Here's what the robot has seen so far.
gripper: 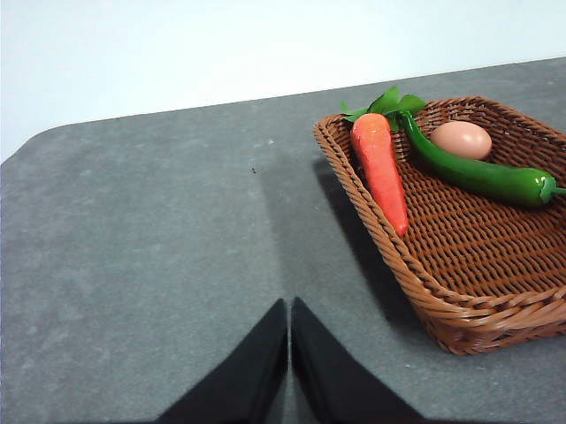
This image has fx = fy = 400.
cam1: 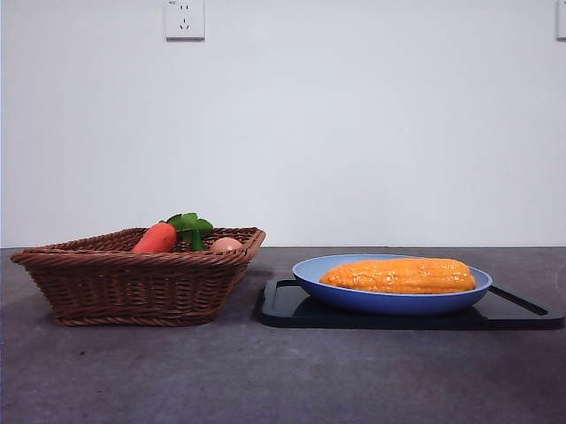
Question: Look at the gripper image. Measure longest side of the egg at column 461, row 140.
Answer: About 0.056m.

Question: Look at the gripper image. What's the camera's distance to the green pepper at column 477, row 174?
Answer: About 0.353m.

